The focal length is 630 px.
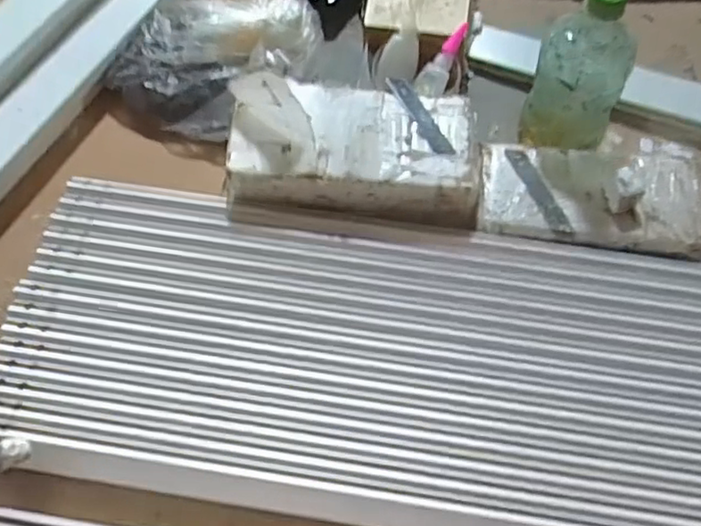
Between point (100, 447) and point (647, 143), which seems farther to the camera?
point (647, 143)

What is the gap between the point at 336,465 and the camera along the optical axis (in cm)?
54.3

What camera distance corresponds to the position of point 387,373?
0.567 m

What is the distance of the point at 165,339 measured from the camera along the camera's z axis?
1.846 feet

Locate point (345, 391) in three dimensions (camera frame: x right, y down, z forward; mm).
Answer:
(-4, 115, 566)

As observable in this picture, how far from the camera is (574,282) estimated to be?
57.5 centimetres

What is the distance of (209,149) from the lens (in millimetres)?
689

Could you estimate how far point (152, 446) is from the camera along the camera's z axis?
535 mm

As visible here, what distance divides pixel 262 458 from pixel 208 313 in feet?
0.447

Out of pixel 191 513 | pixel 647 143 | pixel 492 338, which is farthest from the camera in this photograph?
pixel 647 143

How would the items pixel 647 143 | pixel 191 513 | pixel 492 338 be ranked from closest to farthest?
1. pixel 191 513
2. pixel 492 338
3. pixel 647 143

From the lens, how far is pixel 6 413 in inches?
20.04

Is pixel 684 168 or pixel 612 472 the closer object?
pixel 612 472

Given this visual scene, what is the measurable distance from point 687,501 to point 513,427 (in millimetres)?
143

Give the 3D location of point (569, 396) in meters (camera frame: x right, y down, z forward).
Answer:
(0.191, 0.116, 0.553)

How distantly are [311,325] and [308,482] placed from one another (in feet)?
0.444

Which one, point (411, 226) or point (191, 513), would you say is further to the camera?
point (411, 226)

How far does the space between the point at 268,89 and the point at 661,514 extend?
480 mm

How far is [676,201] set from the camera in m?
0.587

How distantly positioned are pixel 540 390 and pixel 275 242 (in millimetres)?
271

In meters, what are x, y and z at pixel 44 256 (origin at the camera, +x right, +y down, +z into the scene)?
(-0.276, -0.006, 0.571)

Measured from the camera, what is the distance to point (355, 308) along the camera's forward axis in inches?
22.84

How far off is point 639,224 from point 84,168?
1.119 m
